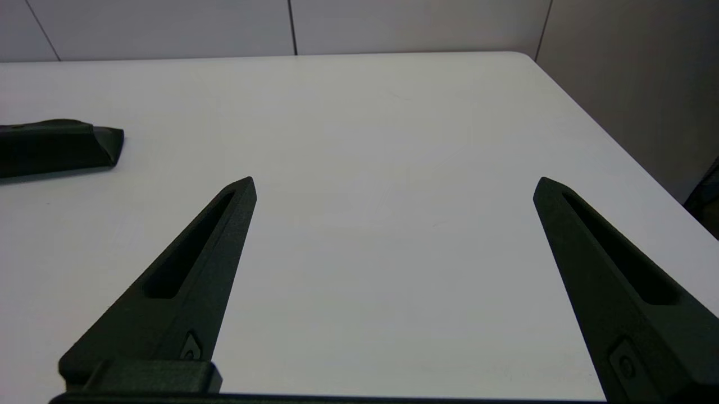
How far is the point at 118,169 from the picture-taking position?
15.97 inches

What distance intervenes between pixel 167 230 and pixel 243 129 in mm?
174

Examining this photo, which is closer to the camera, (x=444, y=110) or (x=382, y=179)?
(x=382, y=179)

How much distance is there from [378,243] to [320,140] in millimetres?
173

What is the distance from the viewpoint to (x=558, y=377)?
23.3 centimetres

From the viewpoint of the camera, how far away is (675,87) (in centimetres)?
68.5

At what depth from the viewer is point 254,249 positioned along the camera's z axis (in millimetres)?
315

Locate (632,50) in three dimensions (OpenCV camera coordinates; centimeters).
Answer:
(47.3, -26.7, 62.4)

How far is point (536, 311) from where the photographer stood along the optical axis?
26.4 cm

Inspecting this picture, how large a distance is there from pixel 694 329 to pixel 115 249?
0.379 metres

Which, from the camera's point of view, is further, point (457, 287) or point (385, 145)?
point (385, 145)

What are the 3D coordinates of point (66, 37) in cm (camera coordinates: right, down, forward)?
(-50.2, -28.5, 61.6)

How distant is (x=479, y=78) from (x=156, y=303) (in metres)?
0.554

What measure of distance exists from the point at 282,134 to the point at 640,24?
61.2 cm

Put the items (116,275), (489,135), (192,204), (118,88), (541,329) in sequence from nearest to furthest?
(541,329), (116,275), (192,204), (489,135), (118,88)

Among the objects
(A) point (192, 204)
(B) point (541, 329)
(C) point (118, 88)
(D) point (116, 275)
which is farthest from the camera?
(C) point (118, 88)

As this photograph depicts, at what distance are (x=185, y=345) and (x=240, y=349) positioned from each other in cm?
19.1

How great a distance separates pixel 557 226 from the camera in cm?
11.4

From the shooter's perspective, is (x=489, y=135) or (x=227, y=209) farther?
(x=489, y=135)

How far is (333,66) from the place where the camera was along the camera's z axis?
1.949 ft

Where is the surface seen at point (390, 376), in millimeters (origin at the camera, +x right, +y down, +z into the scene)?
(20, 113, 238)

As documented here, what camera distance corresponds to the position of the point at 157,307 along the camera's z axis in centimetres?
8.0

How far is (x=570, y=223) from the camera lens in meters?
0.106
